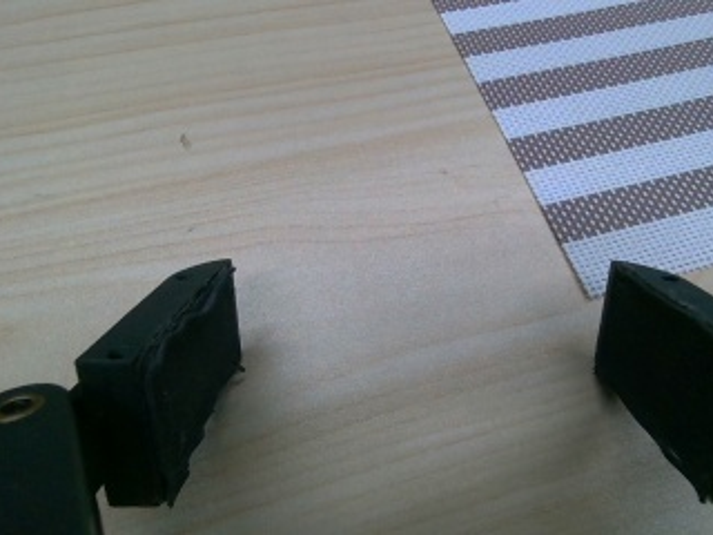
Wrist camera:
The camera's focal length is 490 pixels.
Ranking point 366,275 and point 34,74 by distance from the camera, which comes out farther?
point 34,74
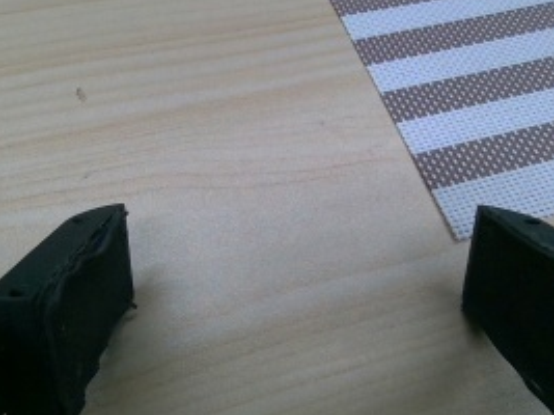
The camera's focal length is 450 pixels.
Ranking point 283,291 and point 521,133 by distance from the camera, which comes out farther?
point 521,133
